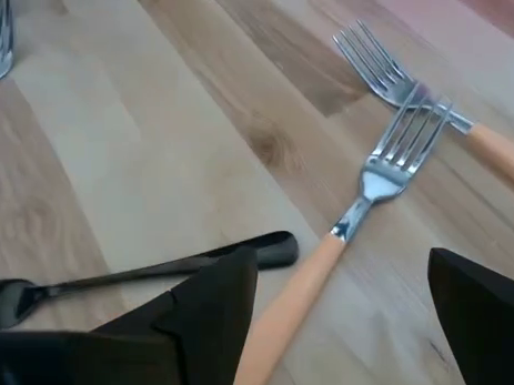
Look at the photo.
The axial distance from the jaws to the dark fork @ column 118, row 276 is 4.3 centimetres.
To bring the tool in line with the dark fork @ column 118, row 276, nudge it left.
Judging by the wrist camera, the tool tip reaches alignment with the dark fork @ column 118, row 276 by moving down.
